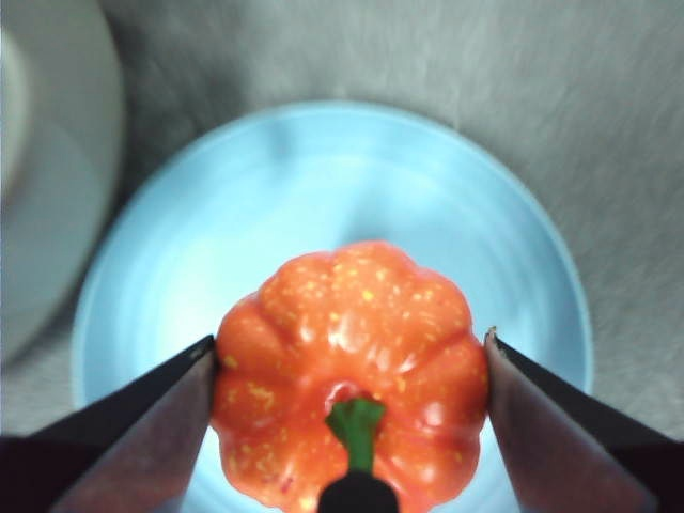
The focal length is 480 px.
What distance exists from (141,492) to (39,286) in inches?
4.60

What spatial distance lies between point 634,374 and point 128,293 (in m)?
0.221

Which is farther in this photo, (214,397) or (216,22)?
(216,22)

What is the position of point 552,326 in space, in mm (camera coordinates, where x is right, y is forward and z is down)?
(83, 199, 29)

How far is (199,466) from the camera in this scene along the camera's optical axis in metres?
0.209

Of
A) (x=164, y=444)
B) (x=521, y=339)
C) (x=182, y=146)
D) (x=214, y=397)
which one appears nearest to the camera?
(x=164, y=444)

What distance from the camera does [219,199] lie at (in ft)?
0.705

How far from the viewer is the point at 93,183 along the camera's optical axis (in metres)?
0.181

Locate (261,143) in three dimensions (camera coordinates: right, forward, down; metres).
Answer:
(-0.038, 0.207, -0.048)

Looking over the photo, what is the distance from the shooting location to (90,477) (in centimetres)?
7.4

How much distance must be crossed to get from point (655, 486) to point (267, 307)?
0.082 metres

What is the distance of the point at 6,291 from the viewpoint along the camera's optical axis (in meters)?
0.160

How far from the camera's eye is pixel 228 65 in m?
0.231

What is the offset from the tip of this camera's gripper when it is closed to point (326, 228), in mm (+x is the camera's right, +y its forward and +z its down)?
(-11, 85, -38)

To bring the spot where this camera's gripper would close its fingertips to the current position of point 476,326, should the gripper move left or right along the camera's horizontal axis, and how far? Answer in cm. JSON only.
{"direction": "right", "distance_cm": 5.5}

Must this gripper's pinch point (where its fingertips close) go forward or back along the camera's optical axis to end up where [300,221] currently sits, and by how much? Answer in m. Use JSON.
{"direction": "forward", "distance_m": 0.086}

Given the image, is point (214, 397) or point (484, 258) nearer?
point (214, 397)

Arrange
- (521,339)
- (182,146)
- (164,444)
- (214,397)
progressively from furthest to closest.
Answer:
(182,146), (521,339), (214,397), (164,444)

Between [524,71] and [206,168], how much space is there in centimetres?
15.0

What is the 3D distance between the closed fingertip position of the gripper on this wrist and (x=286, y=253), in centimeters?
9.4

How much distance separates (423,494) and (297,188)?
0.472 feet

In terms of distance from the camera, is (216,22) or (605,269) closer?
(605,269)

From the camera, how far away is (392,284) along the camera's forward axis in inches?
4.61

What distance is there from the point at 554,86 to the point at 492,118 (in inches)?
1.25

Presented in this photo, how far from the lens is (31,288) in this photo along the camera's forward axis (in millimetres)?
171

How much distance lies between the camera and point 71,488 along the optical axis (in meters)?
0.070

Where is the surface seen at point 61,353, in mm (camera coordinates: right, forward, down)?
(-133, 223, 45)
